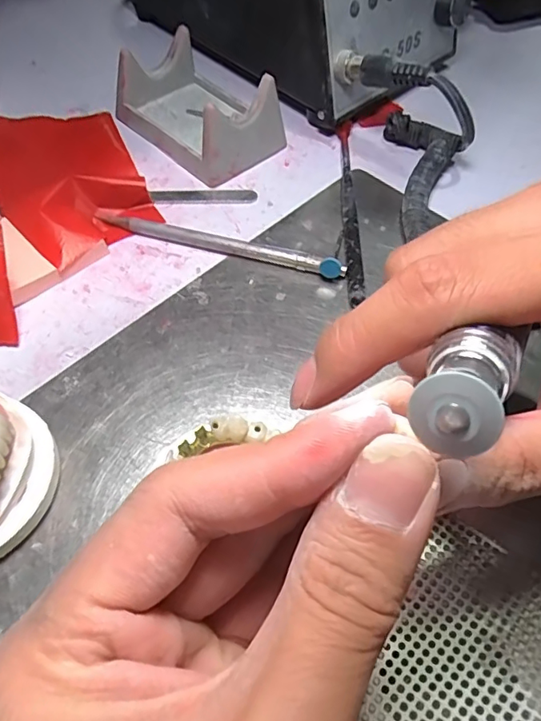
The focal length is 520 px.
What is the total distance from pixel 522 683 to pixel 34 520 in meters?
0.172

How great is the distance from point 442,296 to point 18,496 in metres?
0.167

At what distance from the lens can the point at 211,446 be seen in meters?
0.188

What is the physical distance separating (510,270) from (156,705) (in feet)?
0.353

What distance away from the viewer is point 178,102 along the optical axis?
352 millimetres

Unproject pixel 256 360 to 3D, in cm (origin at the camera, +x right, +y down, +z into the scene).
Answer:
(-0.7, 0.0, 24.4)

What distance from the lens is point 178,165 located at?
32.8 cm

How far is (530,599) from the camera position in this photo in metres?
0.176

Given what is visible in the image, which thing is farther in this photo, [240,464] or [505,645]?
[505,645]

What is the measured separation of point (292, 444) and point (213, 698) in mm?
44

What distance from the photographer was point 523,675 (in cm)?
15.9

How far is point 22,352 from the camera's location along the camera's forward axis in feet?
0.806

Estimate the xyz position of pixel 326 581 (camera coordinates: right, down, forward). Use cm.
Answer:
(1.0, 3.8, 9.0)

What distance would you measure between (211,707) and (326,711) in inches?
0.79

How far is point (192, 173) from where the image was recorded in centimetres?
32.2

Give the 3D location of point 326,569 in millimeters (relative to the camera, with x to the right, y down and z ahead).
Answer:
(10, 37, 91)

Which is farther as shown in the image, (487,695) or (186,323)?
(186,323)

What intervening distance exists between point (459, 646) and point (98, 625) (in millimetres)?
130

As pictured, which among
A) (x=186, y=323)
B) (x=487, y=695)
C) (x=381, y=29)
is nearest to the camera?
(x=487, y=695)

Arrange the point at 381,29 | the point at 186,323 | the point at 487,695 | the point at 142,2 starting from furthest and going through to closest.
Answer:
the point at 142,2 > the point at 381,29 > the point at 186,323 > the point at 487,695

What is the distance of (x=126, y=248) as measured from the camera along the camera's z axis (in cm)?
28.5

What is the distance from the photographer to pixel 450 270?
0.375ft
